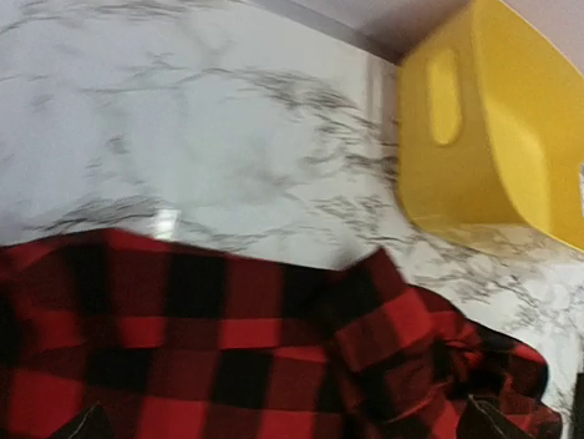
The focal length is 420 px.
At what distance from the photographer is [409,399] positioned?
0.28 m

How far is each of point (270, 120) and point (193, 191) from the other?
0.08m

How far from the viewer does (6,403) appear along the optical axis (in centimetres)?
18.7

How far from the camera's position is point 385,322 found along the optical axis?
282mm

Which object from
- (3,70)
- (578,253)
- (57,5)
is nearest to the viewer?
(3,70)

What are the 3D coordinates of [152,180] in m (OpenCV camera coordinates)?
(-0.090, -0.025, 0.260)

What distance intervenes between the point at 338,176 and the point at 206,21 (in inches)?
6.33

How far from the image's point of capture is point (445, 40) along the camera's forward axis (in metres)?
0.31

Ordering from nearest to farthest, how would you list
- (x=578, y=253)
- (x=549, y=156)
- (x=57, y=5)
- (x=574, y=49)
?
(x=57, y=5) < (x=578, y=253) < (x=574, y=49) < (x=549, y=156)

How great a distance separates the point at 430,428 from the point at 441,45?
30.8 centimetres

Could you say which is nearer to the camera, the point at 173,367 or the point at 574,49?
the point at 173,367

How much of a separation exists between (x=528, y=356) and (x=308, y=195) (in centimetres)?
25.3

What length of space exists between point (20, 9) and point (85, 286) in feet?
0.66

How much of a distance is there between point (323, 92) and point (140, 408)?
0.27 meters

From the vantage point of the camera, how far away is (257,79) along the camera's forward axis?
310 mm

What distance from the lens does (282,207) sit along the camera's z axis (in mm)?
302

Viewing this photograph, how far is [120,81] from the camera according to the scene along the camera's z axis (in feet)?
0.85

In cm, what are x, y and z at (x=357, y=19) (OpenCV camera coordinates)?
(6.4, -19.1, 36.9)

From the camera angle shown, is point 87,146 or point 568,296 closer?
point 87,146

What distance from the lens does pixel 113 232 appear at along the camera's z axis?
22.1cm

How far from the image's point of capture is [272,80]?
317 mm

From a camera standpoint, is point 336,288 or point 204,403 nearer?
point 204,403

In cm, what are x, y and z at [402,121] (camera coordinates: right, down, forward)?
(9.7, -8.5, 35.4)
